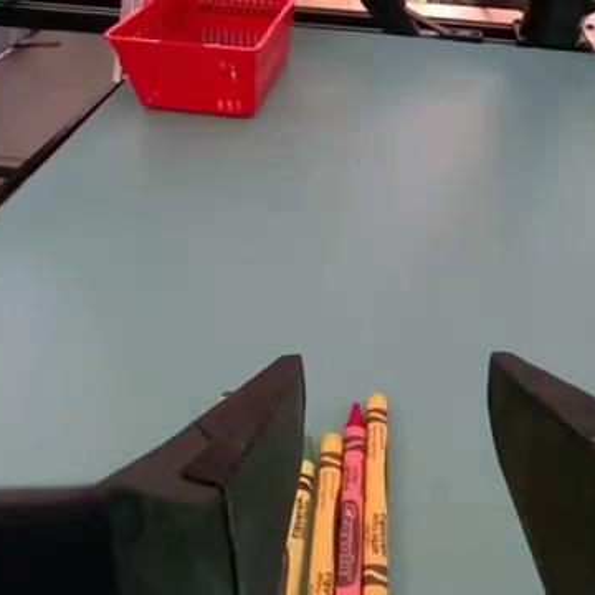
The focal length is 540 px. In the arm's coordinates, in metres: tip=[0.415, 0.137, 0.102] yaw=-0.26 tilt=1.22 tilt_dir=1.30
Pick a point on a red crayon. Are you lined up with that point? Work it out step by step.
Red crayon: at (352, 496)
Where the gripper would land if it went straight down: (372, 573)
Gap right in the picture ~ -0.006 m
Gap up in the picture ~ 0.026 m
Picture right, in the arm's axes = (cos(yaw), sin(yaw)) = (cos(-0.26), sin(-0.26)) = (0.966, -0.257)
Picture up, in the arm's axes = (-sin(yaw), cos(yaw)) = (0.257, 0.966)
Move = gap right * picture right + gap up * picture up = -0.006 * (0.966, -0.257) + 0.026 * (0.257, 0.966) = (0.001, 0.027) m
New position = tip + move = (0.415, 0.137) + (0.001, 0.027) = (0.416, 0.164) m
Distance to move = sqrt(0.001**2 + 0.027**2) = 0.027 m
Lined up (within 0.02 m)? 0.027 >= 0.02, so no
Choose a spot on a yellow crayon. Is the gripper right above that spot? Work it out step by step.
Yellow crayon: at (331, 461)
Where the gripper would land if it went straight down: (372, 573)
Gap right in the picture ~ -0.014 m
Gap up in the picture ~ 0.040 m
Picture right, in the arm's axes = (cos(yaw), sin(yaw)) = (cos(-0.26), sin(-0.26)) = (0.966, -0.257)
Picture up, in the arm's axes = (-sin(yaw), cos(yaw)) = (0.257, 0.966)
Move = gap right * picture right + gap up * picture up = -0.014 * (0.966, -0.257) + 0.040 * (0.257, 0.966) = (-0.003, 0.042) m
New position = tip + move = (0.415, 0.137) + (-0.003, 0.042) = (0.412, 0.179) m
Distance to move = sqrt((-0.003)**2 + 0.042**2) = 0.042 m
Lined up (within 0.02 m)? 0.042 >= 0.02, so no
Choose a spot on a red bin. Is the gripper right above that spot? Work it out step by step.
Red bin: at (202, 48)
Where the gripper would land if it went straight down: (372, 573)
Gap right in the picture ~ -0.107 m
Gap up in the picture ~ 0.312 m
Picture right, in the arm's axes = (cos(yaw), sin(yaw)) = (cos(-0.26), sin(-0.26)) = (0.966, -0.257)
Picture up, in the arm's axes = (-sin(yaw), cos(yaw)) = (0.257, 0.966)
Move = gap right * picture right + gap up * picture up = -0.107 * (0.966, -0.257) + 0.312 * (0.257, 0.966) = (-0.023, 0.329) m
New position = tip + move = (0.415, 0.137) + (-0.023, 0.329) = (0.392, 0.466) m
Distance to move = sqrt((-0.023)**2 + 0.329**2) = 0.330 m
Lined up (within 0.02 m)? 0.330 >= 0.02, so no
